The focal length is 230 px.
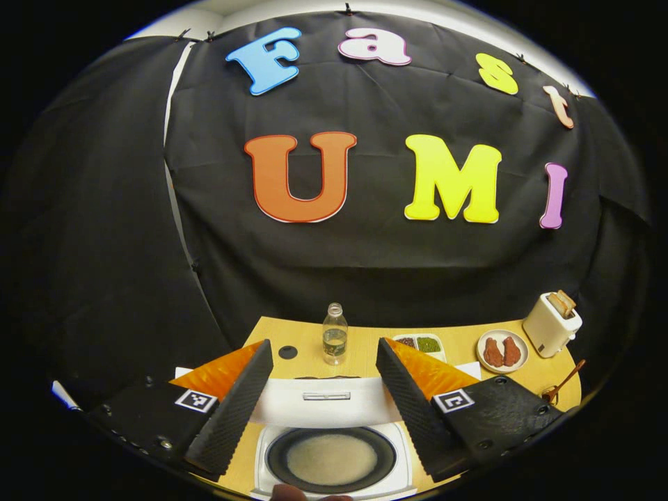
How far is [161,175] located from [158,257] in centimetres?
30.7

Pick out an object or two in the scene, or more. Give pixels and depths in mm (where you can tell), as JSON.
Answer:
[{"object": "toaster", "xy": [551, 323]}, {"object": "bottle", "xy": [334, 335], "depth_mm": 452}, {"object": "white rice cooker", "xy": [334, 481]}, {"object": "spoon", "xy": [573, 374]}]

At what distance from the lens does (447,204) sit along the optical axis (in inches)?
23.49

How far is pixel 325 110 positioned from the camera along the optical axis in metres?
0.509

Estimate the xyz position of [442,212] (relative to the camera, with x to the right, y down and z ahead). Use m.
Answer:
(0.328, -0.132, 0.611)

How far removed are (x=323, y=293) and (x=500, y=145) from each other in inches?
32.47

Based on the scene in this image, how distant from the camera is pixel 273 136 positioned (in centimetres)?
54.2

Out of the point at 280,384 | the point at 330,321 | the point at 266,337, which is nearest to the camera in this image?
the point at 280,384

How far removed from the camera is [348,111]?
0.508 metres

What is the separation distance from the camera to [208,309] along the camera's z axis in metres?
0.736

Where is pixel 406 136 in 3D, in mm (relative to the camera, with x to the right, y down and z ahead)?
(206, -369, 529)

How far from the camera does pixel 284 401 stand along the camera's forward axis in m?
0.110

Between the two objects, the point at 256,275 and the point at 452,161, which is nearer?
the point at 452,161

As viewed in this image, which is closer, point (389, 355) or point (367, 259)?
point (389, 355)

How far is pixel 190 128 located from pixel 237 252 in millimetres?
519

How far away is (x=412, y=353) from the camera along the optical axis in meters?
0.124

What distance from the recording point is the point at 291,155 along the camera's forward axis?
565mm

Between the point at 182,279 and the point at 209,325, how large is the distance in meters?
0.245
